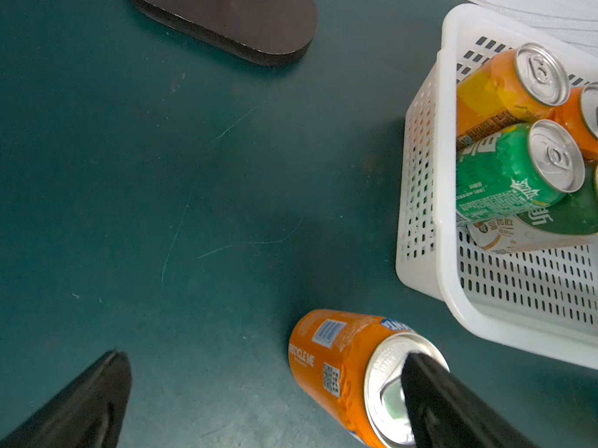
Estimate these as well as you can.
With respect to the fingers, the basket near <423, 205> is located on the right.
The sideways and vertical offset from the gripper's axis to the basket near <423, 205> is 13.5 cm right and 2.5 cm down.
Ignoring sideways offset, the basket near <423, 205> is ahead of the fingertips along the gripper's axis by 16.1 cm.
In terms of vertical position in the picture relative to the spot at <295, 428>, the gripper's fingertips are further up.
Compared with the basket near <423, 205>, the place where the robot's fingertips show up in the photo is lower.
